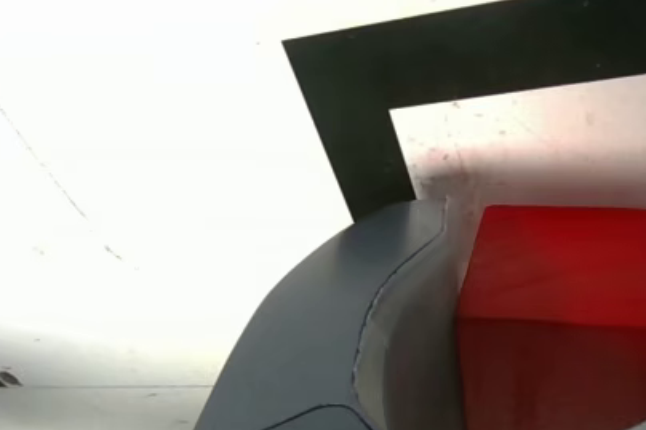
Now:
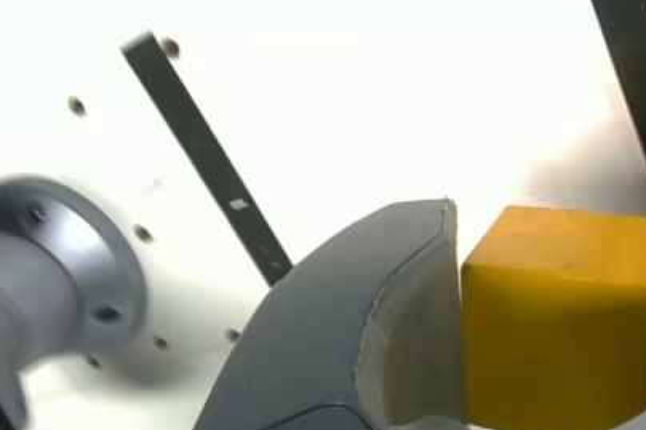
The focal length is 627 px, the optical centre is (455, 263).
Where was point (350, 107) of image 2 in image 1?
out of view
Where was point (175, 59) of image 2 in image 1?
out of view
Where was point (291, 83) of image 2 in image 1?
out of view
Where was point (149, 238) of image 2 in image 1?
out of view
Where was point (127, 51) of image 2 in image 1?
out of view
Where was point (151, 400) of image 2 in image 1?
out of view
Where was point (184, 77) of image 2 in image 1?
out of view
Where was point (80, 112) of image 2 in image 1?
out of view
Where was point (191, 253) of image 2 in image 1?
out of view
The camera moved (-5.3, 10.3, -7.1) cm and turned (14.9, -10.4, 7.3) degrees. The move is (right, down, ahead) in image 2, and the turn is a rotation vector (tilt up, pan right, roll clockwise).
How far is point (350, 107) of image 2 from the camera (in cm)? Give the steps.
Match in image 1: out of view, so can't triangulate
Depth: about 25.8 cm
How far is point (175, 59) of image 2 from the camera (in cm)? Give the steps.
Match in image 1: out of view, so can't triangulate
Depth: about 26.7 cm
